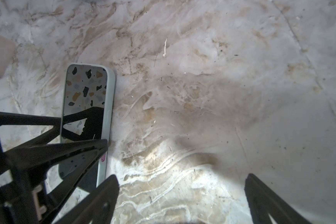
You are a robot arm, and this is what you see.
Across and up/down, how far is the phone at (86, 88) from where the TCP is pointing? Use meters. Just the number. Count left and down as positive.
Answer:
[+0.119, -0.034]
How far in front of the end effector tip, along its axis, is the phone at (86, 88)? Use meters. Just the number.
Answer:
0.094
